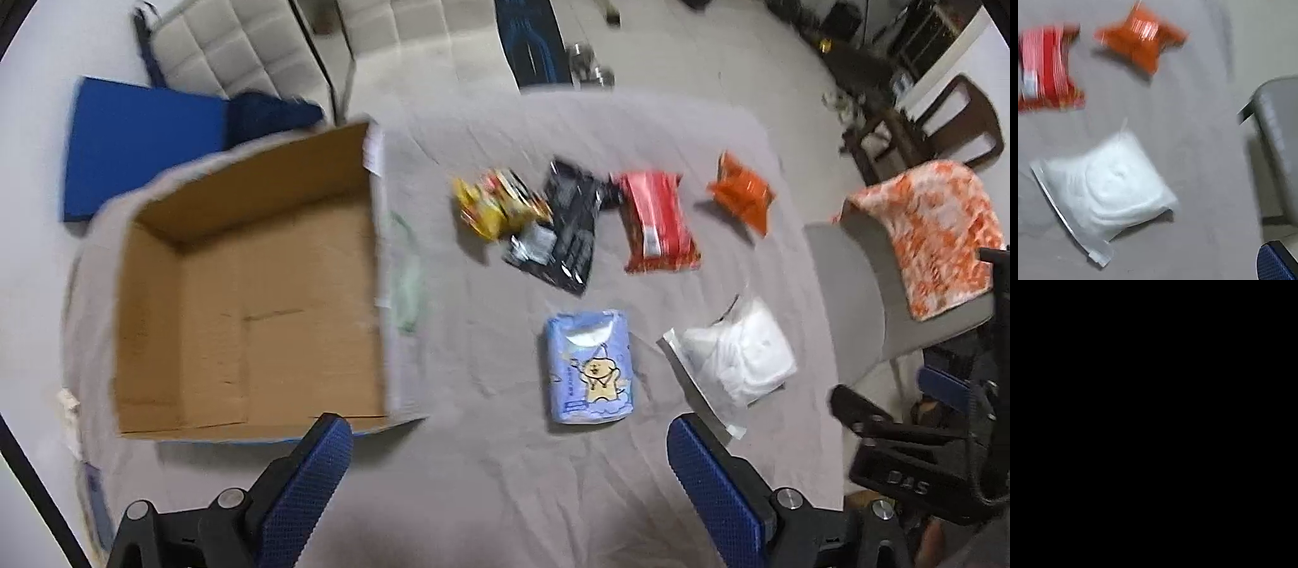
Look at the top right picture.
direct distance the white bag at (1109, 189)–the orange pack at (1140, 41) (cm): 18.4
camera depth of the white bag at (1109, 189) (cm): 29.4
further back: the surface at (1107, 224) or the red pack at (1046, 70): red pack at (1046, 70)
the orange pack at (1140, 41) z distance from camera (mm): 354
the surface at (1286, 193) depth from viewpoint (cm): 71.6
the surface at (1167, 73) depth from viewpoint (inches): 15.2
